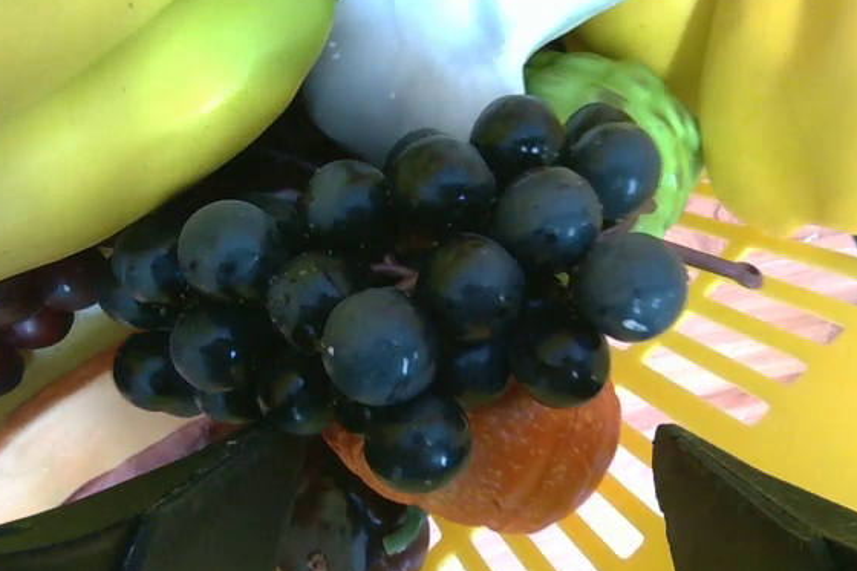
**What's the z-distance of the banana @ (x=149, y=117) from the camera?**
Around 9.4 cm.

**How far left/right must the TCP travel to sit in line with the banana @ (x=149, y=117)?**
5.2 cm to the left.

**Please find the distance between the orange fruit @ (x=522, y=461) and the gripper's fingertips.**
Around 2.7 cm.

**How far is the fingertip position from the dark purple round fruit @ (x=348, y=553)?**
Around 5.3 cm.

